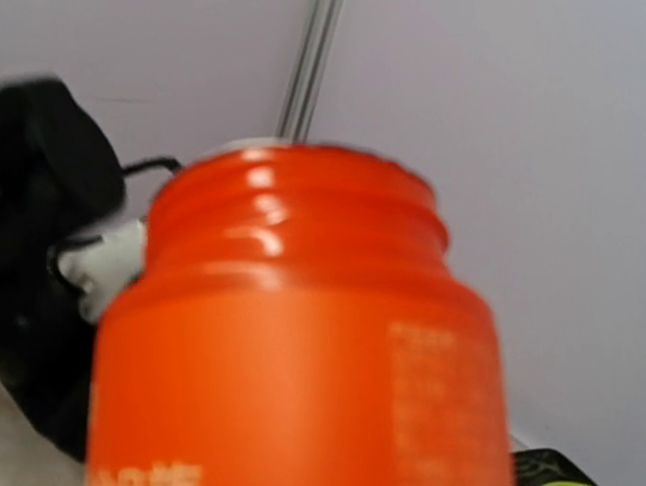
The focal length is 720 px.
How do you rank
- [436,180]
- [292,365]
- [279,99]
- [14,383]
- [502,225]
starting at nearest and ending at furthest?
1. [292,365]
2. [14,383]
3. [502,225]
4. [436,180]
5. [279,99]

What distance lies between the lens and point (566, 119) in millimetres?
693

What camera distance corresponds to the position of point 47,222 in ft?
0.904

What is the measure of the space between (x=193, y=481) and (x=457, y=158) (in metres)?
0.758

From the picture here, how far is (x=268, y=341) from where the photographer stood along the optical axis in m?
0.067

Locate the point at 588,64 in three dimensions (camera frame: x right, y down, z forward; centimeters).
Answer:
(26.2, -17.4, 67.4)

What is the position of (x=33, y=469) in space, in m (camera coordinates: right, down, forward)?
(-0.196, 0.155, 0.457)

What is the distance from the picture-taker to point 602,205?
0.664 m

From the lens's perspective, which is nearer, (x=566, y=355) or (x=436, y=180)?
(x=566, y=355)

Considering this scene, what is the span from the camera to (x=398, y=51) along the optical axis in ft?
2.833

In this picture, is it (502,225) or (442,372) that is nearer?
(442,372)

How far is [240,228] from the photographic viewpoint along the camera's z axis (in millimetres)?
77

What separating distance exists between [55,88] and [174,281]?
252mm

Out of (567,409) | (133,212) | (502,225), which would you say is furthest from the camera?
(133,212)

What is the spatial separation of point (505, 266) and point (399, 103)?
0.245 m

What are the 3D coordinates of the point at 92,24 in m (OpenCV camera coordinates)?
(-0.260, -0.247, 0.769)

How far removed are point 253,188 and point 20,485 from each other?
1.444 ft

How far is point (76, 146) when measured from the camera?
11.53 inches

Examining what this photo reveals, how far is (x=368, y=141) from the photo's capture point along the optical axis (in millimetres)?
903

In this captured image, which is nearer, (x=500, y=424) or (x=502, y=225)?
(x=500, y=424)

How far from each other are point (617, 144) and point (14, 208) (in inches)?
21.99

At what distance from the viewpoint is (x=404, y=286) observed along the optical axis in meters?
0.073

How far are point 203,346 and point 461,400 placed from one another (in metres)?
0.027
